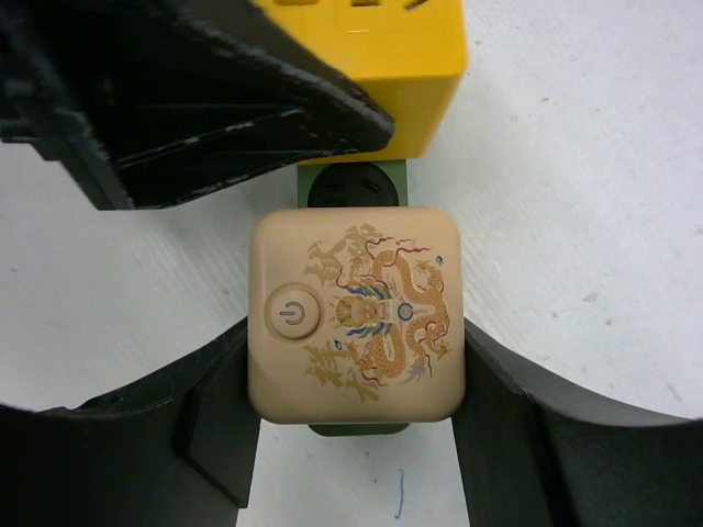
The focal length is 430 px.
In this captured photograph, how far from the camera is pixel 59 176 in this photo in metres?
0.212

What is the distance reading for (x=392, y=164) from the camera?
0.170 metres

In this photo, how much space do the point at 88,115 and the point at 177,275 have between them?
0.462ft

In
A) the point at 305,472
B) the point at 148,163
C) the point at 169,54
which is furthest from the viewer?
the point at 305,472

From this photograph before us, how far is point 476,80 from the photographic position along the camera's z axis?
0.711 ft

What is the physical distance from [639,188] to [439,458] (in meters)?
0.168

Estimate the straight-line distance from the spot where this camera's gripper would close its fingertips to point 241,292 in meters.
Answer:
0.084

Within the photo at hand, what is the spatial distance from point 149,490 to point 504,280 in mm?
183

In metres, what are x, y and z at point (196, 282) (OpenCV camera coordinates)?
(-0.080, 0.006, 0.211)

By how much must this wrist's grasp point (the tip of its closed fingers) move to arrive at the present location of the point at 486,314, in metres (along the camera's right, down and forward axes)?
(0.063, 0.004, 0.064)

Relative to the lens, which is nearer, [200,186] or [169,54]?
[169,54]

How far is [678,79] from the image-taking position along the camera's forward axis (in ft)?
0.716

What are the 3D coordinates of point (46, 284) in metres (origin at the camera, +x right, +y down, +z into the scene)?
(-0.154, 0.007, 0.210)

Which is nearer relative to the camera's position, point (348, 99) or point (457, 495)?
point (348, 99)

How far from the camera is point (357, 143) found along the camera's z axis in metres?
0.132

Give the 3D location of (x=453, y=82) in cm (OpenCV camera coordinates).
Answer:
(2.6, -5.3, 12.2)

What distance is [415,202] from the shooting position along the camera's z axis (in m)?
0.214

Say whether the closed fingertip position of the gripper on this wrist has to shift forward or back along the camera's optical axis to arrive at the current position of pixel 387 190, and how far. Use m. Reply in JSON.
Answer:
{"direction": "forward", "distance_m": 0.018}

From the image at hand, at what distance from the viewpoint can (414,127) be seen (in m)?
0.143

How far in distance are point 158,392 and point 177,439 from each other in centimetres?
1.1

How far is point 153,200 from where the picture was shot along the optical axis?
0.386 ft

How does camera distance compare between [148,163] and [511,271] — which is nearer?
[148,163]

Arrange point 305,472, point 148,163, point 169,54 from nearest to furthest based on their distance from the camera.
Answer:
point 169,54 → point 148,163 → point 305,472

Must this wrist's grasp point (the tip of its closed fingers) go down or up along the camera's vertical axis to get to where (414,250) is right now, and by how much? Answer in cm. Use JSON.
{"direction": "up", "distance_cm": 2.3}

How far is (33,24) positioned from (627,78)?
0.249 meters

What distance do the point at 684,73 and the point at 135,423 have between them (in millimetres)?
281

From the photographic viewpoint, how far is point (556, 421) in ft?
0.202
